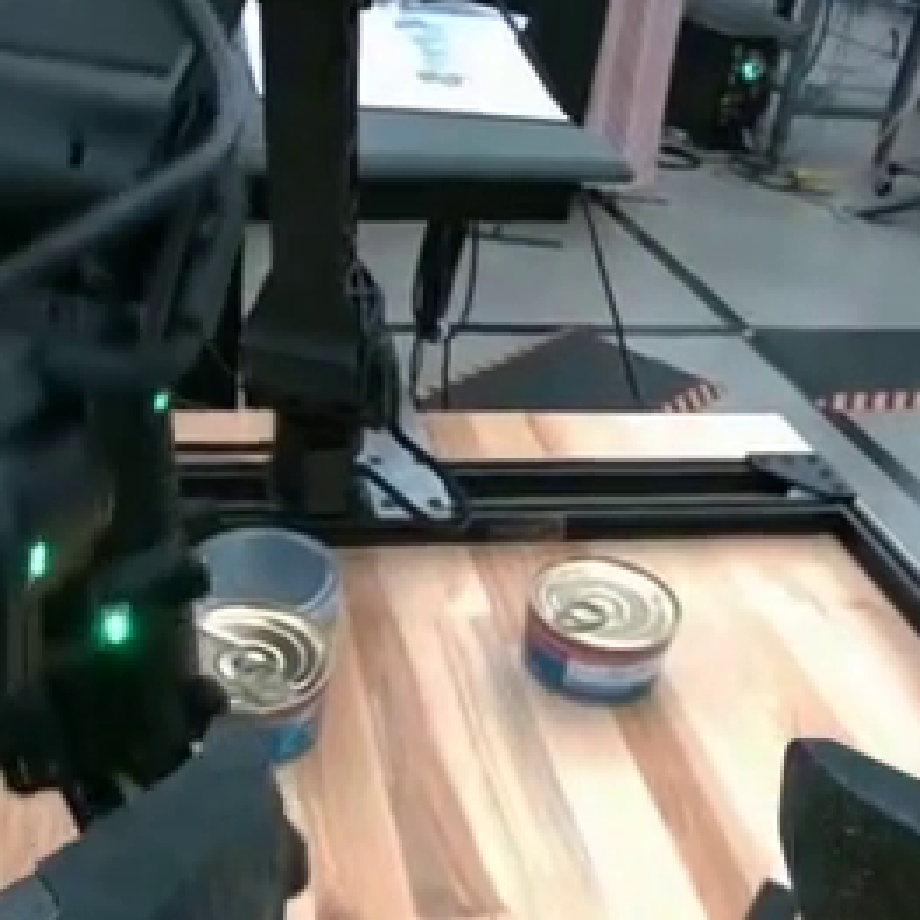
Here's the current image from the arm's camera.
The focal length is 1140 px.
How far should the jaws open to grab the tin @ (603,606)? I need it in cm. roughly 7.7 cm
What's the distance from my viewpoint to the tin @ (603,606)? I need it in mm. Estimated at 630 mm.
